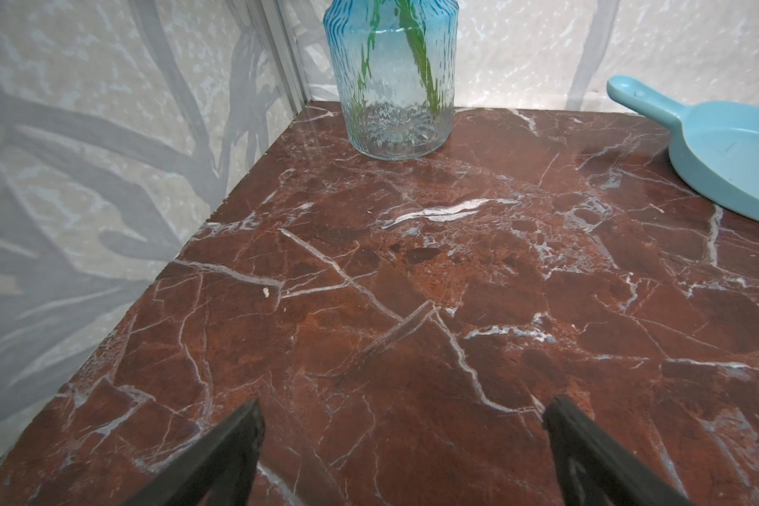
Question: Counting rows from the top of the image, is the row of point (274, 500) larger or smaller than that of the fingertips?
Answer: larger

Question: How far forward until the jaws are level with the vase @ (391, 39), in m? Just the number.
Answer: 0.234

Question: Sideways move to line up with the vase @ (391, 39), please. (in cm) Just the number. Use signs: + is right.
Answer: -1.2

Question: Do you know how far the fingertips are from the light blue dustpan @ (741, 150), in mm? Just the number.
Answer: 389

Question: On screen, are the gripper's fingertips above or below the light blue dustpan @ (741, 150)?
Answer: below

